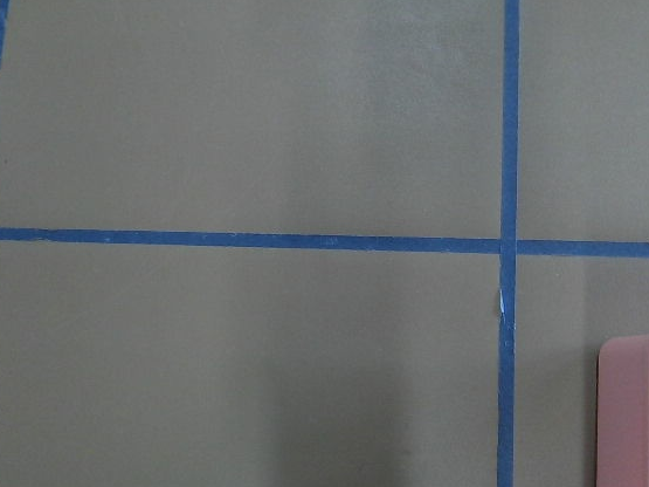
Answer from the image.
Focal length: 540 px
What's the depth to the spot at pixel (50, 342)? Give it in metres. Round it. 0.41 m.
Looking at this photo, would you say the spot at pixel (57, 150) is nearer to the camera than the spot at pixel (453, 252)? No.
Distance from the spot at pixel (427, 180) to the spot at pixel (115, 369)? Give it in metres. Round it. 0.26 m.
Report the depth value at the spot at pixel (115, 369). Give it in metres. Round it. 0.40 m.
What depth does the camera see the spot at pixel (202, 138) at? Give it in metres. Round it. 0.41 m.
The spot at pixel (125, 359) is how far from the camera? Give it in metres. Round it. 0.39 m.
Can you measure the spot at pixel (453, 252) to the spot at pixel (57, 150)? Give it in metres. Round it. 0.31 m.
